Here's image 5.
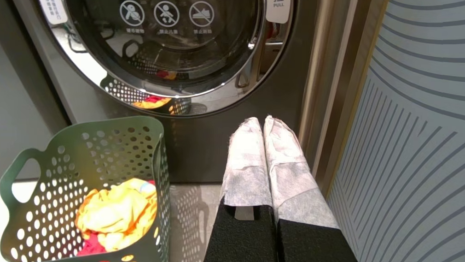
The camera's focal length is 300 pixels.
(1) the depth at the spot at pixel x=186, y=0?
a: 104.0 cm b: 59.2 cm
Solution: b
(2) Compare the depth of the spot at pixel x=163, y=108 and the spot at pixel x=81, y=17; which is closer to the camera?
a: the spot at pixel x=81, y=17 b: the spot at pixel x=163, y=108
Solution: a
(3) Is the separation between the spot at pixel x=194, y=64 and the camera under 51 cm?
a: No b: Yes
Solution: a
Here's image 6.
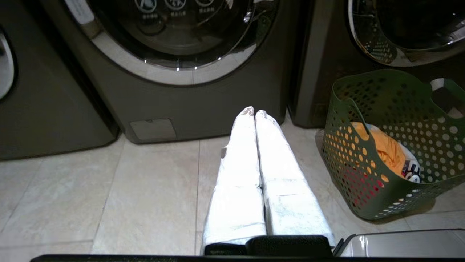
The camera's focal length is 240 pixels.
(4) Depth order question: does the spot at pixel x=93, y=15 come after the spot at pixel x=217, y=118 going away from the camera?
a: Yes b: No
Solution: b
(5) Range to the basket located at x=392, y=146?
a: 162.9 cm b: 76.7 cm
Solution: b
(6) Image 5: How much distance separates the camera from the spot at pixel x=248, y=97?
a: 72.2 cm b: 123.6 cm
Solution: a
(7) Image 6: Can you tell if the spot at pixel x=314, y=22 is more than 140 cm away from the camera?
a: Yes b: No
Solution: b
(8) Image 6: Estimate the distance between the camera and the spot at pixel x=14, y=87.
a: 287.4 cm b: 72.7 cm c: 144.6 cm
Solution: b
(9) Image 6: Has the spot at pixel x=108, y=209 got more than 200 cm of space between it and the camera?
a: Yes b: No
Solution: b
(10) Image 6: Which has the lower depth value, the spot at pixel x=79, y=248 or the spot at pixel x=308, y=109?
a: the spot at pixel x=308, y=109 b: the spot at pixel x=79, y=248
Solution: b
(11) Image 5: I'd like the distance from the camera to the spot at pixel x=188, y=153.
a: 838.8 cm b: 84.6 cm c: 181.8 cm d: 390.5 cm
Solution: b
